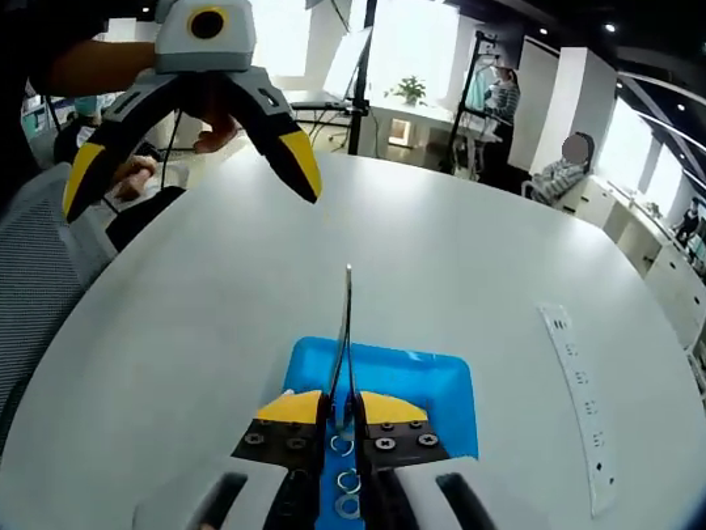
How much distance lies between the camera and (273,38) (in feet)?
9.521

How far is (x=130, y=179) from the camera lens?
65.4 centimetres

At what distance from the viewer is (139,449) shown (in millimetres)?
123

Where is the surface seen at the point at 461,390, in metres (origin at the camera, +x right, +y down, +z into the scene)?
(0.076, 0.086, 0.167)

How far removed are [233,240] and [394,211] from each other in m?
0.258

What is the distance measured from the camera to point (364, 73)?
0.727 metres

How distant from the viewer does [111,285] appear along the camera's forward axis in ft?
0.762

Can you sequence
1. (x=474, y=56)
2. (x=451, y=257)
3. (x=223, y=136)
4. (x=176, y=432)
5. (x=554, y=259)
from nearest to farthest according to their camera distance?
(x=176, y=432)
(x=223, y=136)
(x=451, y=257)
(x=554, y=259)
(x=474, y=56)

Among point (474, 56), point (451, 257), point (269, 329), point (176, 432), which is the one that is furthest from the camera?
point (474, 56)

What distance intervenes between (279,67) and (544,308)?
4.361 metres

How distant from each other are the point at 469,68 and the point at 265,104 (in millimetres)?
1803

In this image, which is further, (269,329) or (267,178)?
(267,178)

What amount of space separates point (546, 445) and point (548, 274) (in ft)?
0.987

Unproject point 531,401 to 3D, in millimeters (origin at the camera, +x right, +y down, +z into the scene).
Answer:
(176, 132, 206)

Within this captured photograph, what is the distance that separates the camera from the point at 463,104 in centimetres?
142.8

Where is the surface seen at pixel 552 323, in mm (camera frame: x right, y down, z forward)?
(263, 76, 291)

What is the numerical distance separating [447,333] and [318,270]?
0.156m

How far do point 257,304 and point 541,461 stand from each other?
12.33 inches

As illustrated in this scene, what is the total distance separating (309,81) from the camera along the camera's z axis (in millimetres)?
3344

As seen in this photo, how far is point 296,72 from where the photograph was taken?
3261 mm

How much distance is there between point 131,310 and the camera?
0.710 ft

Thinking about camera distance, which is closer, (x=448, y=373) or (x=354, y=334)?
(x=448, y=373)

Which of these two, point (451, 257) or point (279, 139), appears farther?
point (451, 257)
